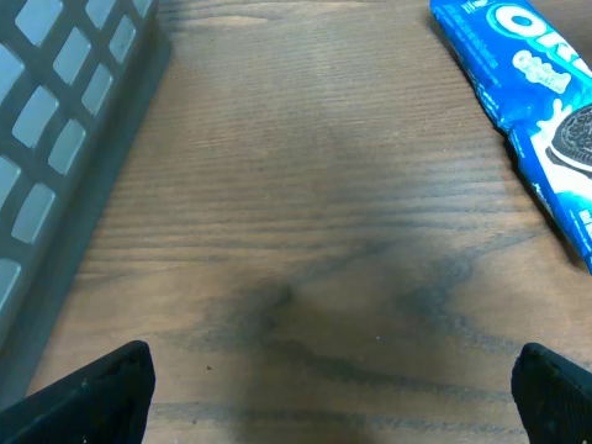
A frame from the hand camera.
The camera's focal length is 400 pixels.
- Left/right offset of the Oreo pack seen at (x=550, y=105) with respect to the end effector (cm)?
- right: 10.9 centimeters
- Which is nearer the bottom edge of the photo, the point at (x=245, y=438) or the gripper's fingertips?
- the point at (x=245, y=438)
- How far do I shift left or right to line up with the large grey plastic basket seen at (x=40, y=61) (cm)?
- left: 11.9 centimeters
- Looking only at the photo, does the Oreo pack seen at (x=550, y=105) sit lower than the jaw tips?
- no
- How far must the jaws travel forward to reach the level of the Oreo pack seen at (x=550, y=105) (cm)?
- approximately 13.0 centimeters
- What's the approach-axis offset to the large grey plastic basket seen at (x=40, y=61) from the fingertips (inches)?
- approximately 4.2 inches
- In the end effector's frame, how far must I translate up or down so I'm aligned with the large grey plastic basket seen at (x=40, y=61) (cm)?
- up: 6.0 centimeters
